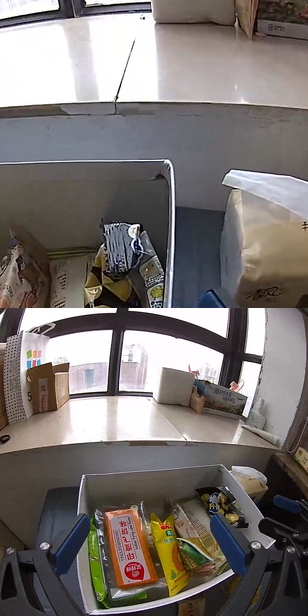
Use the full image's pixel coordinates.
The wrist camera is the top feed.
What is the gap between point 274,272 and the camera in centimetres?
21.8

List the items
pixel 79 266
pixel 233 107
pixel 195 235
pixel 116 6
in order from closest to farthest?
pixel 79 266
pixel 233 107
pixel 195 235
pixel 116 6

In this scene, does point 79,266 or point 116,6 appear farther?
point 116,6

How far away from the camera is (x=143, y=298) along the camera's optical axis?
190mm

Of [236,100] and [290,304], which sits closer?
[290,304]

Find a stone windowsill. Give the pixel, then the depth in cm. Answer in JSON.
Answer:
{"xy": [116, 72], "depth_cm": 39.8}

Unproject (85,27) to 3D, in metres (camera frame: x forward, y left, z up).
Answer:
(0.645, 0.123, 0.255)

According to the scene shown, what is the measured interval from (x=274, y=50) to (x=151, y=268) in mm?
411

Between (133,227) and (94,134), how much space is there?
0.152 m

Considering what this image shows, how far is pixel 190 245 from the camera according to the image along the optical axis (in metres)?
0.335

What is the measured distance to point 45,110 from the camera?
0.328 meters

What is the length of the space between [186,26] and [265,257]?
1.631ft

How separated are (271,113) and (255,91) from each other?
0.125 feet

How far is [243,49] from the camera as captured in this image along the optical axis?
1.584 feet

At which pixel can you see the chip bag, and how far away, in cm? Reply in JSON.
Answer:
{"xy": [124, 298], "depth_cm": 19.6}

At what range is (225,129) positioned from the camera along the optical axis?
32.7 cm

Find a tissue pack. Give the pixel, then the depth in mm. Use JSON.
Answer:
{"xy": [298, 265], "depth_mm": 219}

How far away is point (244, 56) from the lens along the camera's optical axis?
45.0 cm

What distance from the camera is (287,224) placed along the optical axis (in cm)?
24.0

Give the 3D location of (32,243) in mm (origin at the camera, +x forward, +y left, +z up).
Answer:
(274, 104, -78)
